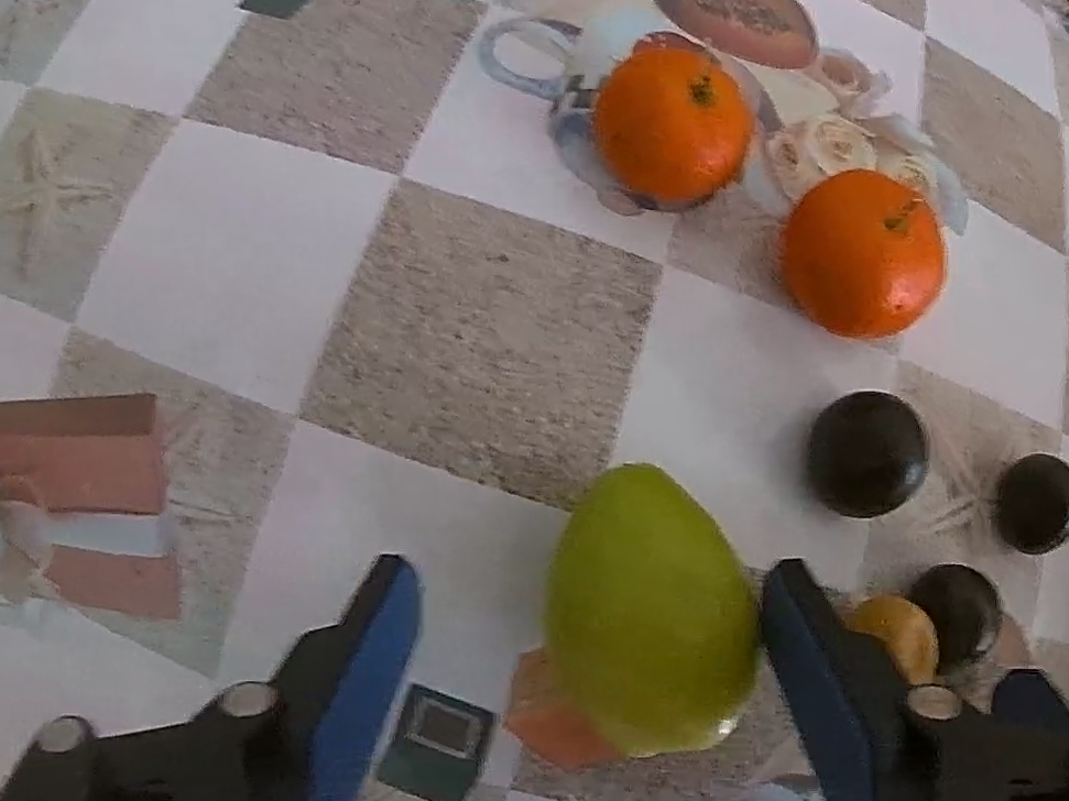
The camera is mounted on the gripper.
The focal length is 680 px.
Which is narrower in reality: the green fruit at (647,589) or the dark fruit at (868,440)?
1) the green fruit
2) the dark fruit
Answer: 2)
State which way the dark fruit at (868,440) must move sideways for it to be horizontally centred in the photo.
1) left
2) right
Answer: 1)
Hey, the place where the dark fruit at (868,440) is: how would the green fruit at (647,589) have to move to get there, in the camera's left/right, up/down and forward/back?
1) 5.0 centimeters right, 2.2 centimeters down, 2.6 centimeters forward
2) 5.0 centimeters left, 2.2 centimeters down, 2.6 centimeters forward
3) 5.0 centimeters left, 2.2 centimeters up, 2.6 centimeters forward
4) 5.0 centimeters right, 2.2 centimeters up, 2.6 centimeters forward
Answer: 4)
